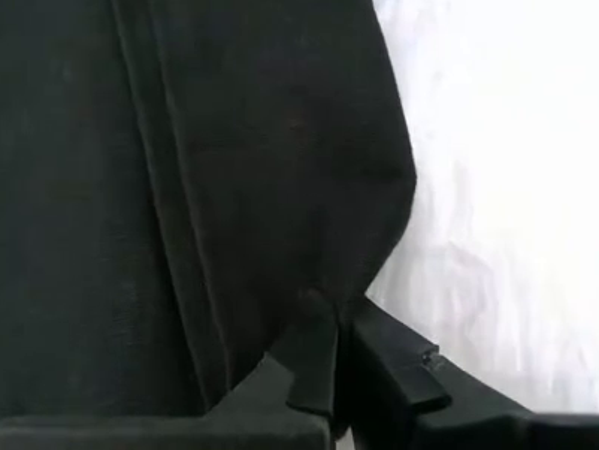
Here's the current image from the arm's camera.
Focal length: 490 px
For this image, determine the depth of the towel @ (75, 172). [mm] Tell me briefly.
The towel @ (75, 172) is at a depth of 134 mm.
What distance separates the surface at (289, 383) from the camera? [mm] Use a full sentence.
The image puts the surface at (289, 383) at a depth of 65 mm.
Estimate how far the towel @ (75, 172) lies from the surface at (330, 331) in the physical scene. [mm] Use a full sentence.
The real-world distance between the surface at (330, 331) and the towel @ (75, 172) is approximately 91 mm.
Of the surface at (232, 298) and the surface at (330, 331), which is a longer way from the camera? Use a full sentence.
From the camera's viewpoint, the farther of the surface at (232, 298) and the surface at (330, 331) is the surface at (232, 298).
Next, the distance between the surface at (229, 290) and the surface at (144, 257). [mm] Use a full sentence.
The distance of the surface at (229, 290) from the surface at (144, 257) is about 28 mm.
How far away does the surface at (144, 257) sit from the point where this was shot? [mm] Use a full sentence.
From where the picture was taken, the surface at (144, 257) is about 128 mm away.
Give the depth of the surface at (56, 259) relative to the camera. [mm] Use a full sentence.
The surface at (56, 259) has a depth from the camera of 130 mm.
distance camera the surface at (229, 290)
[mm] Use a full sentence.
The z-distance from the camera to the surface at (229, 290) is 117 mm.
